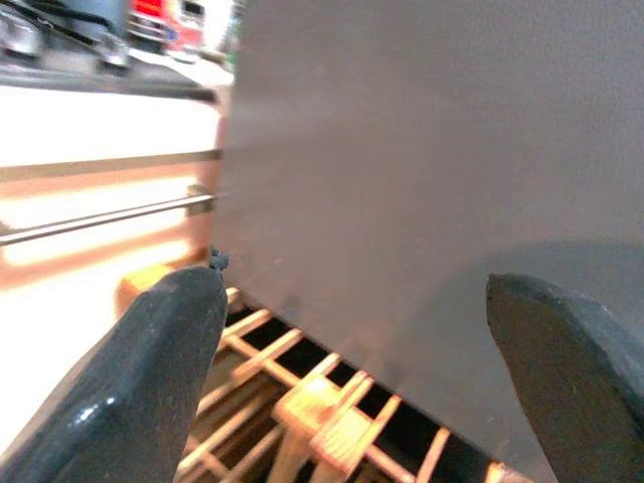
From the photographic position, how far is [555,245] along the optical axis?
0.249 metres

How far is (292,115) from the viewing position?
0.325 metres

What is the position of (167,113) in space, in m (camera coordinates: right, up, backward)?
(-0.141, 0.117, -0.363)

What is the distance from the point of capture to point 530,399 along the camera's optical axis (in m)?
0.083

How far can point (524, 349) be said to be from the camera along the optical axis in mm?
85

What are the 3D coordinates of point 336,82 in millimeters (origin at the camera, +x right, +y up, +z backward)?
(8, 118, -297)

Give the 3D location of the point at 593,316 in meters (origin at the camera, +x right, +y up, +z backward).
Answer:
(0.046, -0.013, -0.070)

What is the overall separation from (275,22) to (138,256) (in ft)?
0.871

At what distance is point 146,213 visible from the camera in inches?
15.49

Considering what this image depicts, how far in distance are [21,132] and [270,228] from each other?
19.5cm

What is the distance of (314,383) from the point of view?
1.115 feet

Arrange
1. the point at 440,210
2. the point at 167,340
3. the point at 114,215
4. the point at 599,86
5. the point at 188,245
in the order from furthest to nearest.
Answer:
the point at 188,245, the point at 114,215, the point at 440,210, the point at 599,86, the point at 167,340

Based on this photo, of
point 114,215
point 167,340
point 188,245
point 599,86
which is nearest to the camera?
point 167,340

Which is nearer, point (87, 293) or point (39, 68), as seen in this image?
point (39, 68)

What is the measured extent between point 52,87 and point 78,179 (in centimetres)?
7.0

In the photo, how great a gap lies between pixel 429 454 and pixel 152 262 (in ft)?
1.078

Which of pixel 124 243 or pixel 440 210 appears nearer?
pixel 440 210

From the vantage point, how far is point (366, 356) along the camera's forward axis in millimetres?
352

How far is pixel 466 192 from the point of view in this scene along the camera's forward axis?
0.882 feet

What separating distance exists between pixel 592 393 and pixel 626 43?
0.220 metres

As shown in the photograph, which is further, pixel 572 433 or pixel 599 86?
pixel 599 86

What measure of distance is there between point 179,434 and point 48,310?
0.373 m

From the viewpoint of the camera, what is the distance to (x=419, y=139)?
0.276m
